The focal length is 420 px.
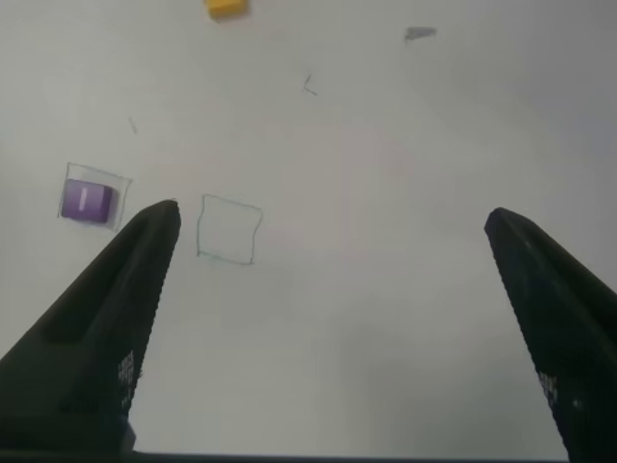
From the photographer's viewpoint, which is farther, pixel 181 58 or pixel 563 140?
pixel 563 140

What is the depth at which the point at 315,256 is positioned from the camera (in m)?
0.345

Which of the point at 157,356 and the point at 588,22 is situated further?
the point at 588,22

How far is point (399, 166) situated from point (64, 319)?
0.310 metres

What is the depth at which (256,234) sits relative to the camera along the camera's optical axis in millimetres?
341

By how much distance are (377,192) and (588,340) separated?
274mm

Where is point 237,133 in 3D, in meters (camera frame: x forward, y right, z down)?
(0.342, -0.059, -0.081)

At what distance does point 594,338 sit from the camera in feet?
0.264

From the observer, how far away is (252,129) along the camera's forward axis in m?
0.343

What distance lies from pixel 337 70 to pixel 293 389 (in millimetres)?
267

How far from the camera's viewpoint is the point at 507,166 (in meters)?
0.362

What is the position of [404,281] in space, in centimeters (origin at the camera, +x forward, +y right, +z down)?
(35.1, 8.0, 4.1)

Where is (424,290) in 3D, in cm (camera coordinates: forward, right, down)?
(35.2, 9.8, 4.9)

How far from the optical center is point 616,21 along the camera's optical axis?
374mm

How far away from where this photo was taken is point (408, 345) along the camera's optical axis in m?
0.349

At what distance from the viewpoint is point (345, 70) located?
0.351 meters

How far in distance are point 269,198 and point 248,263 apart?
5.5 cm

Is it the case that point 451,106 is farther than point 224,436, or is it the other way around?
point 451,106

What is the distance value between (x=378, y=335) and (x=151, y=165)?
232 millimetres

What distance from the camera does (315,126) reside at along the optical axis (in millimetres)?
348

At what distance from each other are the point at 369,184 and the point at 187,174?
0.493 ft
